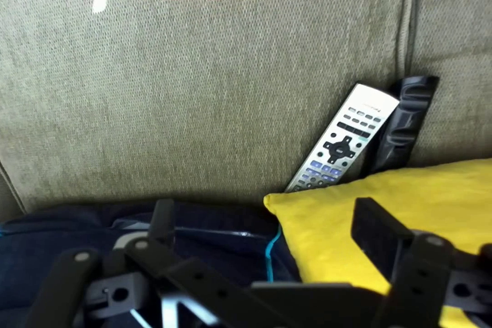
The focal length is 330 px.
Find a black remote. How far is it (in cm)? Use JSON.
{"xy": [403, 122], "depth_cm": 35.8}
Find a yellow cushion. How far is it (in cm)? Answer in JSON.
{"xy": [424, 196], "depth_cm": 34.1}
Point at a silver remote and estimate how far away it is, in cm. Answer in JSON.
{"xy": [341, 141], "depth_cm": 37.4}
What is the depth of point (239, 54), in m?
0.362
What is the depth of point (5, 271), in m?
0.427
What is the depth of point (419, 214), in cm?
33.4
